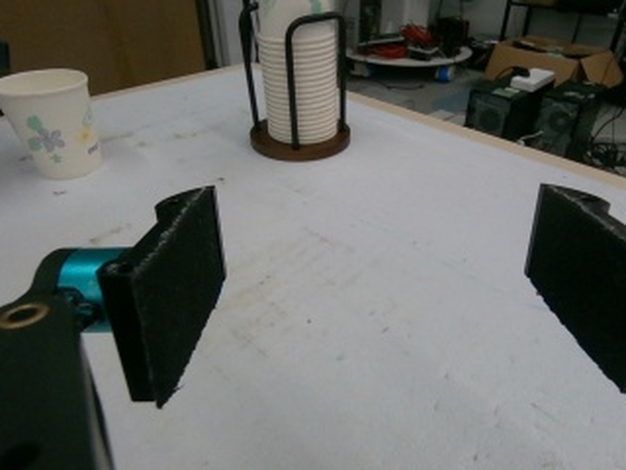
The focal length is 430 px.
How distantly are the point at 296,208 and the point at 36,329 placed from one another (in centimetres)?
29.0

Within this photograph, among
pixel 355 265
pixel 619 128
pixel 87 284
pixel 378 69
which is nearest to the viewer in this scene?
pixel 87 284

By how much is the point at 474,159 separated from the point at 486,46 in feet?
9.776

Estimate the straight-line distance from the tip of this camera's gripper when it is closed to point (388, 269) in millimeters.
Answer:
178

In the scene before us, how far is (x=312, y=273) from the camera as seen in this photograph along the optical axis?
28.5 cm

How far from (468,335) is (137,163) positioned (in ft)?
1.127

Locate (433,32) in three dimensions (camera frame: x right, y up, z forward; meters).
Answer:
(0.874, 1.467, 3.013)

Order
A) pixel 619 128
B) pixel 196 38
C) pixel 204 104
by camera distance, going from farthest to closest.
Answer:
pixel 619 128
pixel 196 38
pixel 204 104

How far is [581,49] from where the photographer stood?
7.415 ft

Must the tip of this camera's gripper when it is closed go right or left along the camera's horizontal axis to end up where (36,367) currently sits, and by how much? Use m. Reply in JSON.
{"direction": "left", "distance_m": 0.053}

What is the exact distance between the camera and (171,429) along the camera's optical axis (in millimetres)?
200

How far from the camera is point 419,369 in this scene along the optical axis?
22.0 cm

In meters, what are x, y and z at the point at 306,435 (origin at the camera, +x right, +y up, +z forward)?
(-0.003, -0.092, 0.195)

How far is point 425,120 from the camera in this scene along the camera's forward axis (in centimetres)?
50.4

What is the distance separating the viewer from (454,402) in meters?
0.204

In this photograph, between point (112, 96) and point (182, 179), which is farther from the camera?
point (112, 96)

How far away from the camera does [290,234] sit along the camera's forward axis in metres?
0.323

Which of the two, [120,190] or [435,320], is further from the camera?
[120,190]

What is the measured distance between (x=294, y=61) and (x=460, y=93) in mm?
2535

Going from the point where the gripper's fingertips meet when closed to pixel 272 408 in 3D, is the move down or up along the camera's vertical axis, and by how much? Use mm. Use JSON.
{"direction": "down", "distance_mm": 77}

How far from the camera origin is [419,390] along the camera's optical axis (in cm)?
21.0

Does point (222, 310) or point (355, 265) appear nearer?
point (222, 310)

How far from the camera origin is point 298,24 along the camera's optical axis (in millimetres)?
353

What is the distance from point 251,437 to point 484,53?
3.311 m

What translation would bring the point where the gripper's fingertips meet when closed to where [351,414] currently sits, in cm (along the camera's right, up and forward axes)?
(0.2, -7.9, 9.0)

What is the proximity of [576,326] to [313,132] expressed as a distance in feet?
1.182

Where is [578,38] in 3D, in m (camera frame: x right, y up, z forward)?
(1.731, 1.285, 2.642)
